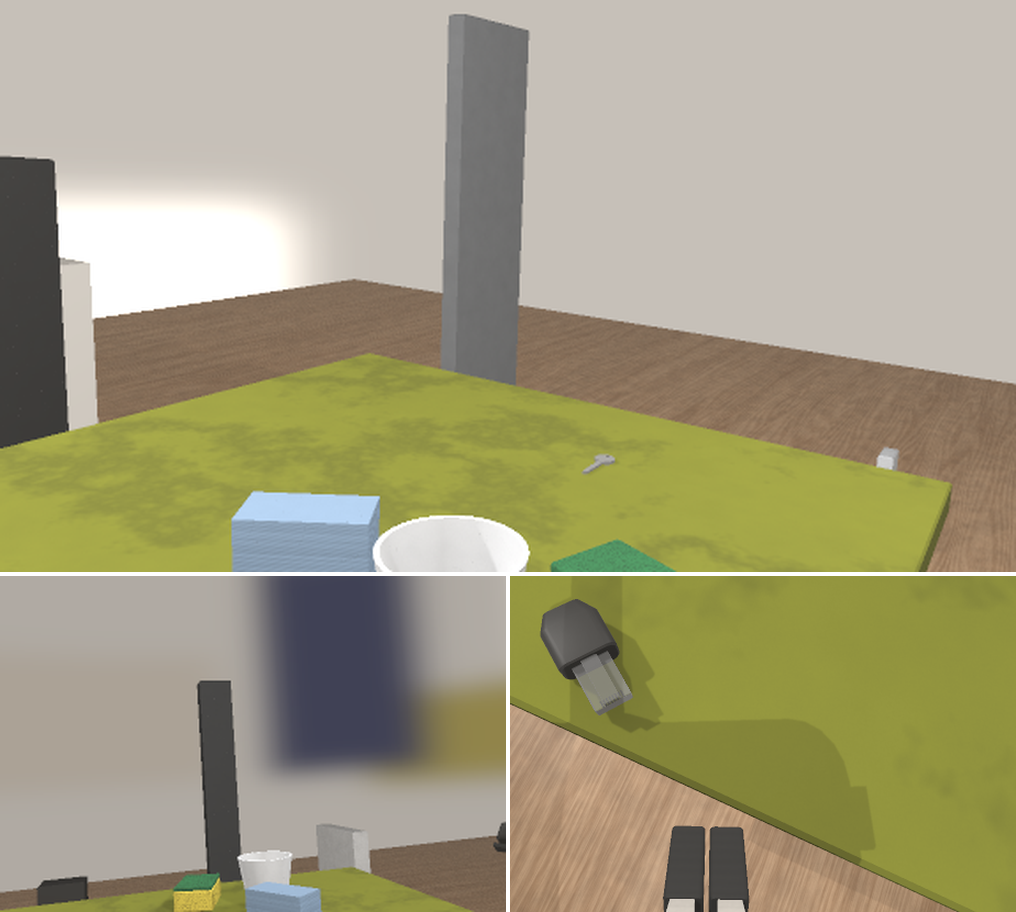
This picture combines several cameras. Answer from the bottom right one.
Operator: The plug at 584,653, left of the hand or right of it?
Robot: left
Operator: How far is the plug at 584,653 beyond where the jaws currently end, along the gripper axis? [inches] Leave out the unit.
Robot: 1.3
